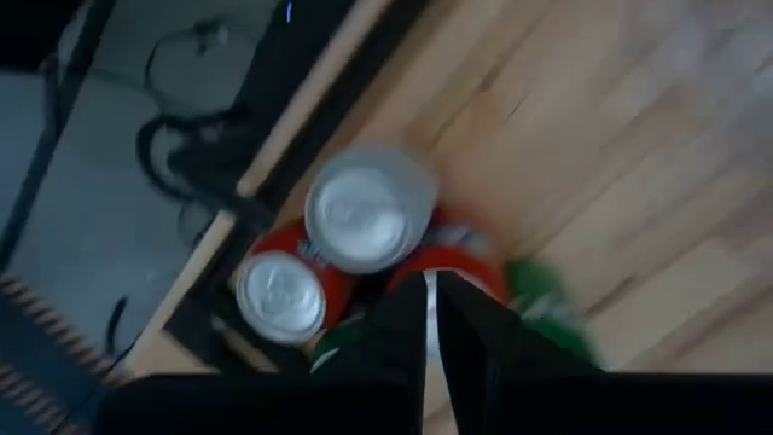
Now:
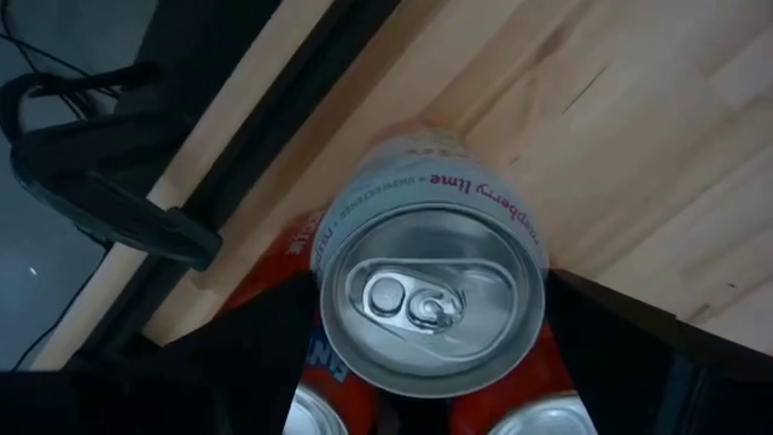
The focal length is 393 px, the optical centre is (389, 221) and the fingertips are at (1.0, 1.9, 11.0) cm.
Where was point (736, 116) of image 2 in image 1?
[626, 127]
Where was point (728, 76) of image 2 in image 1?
[616, 99]
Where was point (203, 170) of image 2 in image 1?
[268, 172]
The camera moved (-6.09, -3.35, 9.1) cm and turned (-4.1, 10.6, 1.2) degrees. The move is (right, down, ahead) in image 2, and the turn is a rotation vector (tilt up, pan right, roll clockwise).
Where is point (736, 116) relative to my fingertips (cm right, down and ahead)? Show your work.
In image 1: (626, 127)
Lens distortion: small
With the camera's turn undone = (626, 127) rotated by (4.1, -10.6, -1.2) degrees = (537, 102)
Shift in x = 537 − 736 = -199 px
Pixels from centre = 537 − 389 = 148 px
Depth = (focal length × move right − pixels from centre × move ahead) / shift = (393 × (-6.09) − 148 × 9.1) / (-199) = (-2393.37 − 1346.8) / (-199) = -3740.17 / (-199) = 18.8 cm
Right of the camera ≈ 16.8 cm
Down from the camera ≈ -5.1 cm
From the fingertips = (right, down, depth) − fingertips = (16.8, -5.1, 18.8) − (1.0, 1.9, 11.0) = (15.8, -7.0, 7.8) cm
Is that point where the fingertips would close? no
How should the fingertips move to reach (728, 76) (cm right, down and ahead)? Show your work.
In image 1: (616, 99)
Lens distortion: small
With the camera's turn undone = (616, 99) rotated by (4.1, -10.6, -1.2) degrees = (529, 75)
Shift in x = 529 − 728 = -199 px
Pixels from centre = 529 − 389 = 140 px
Depth = (focal length × move right − pixels from centre × move ahead) / shift = (393 × (-6.09) − 140 × 9.1) / (-199) = (-2393.37 − 1274) / (-199) = -3667.37 / (-199) = 18.4 cm
Right of the camera ≈ 16.1 cm
Down from the camera ≈ -6.9 cm
From the fingertips = (right, down, depth) − fingertips = (16.1, -6.9, 18.4) − (1.0, 1.9, 11.0) = (15.1, -8.8, 7.4) cm
Is that point where the fingertips would close? no
